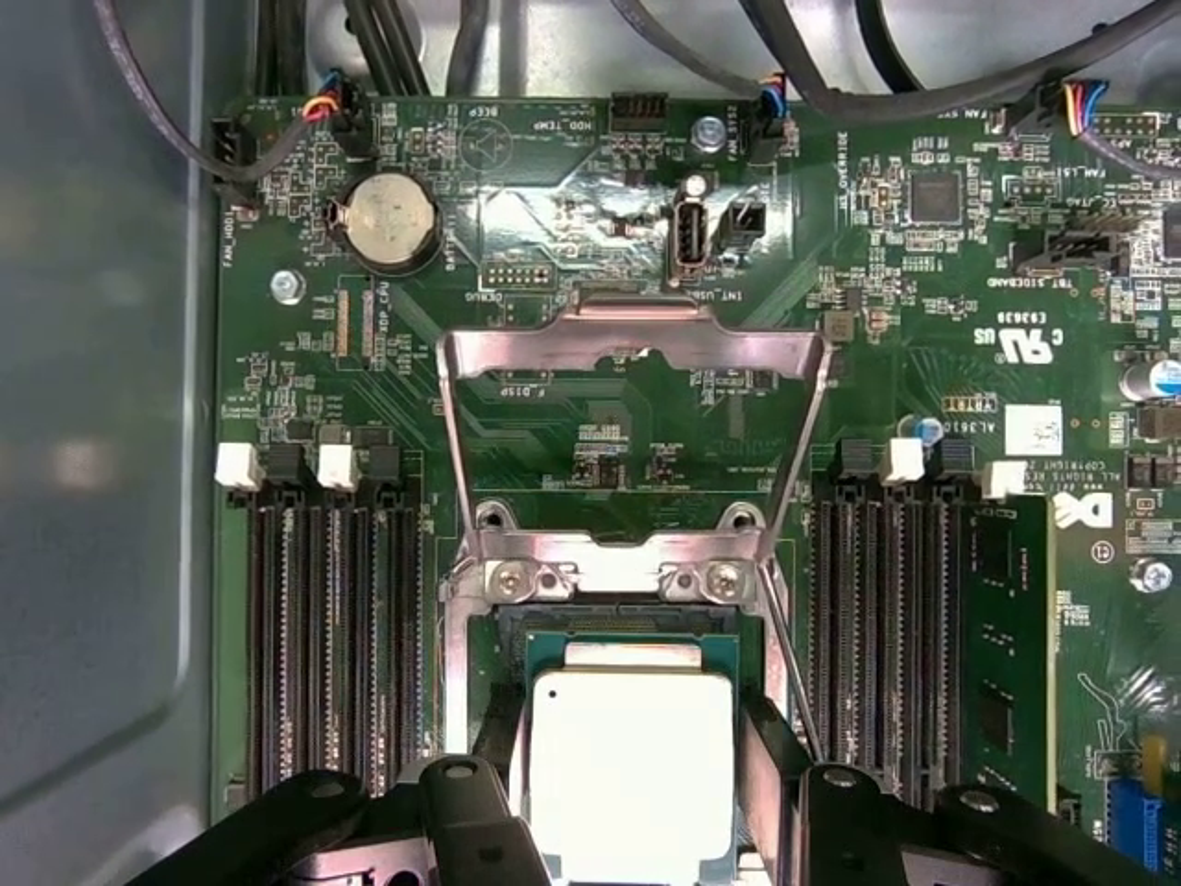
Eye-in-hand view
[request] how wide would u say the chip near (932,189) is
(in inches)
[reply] Close to 0.4 inches.
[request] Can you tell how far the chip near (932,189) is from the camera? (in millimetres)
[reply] 165 millimetres.
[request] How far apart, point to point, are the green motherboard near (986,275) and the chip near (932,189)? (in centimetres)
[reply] About 2.3 centimetres apart.
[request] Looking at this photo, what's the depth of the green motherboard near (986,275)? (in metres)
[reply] Its depth is about 0.165 metres.
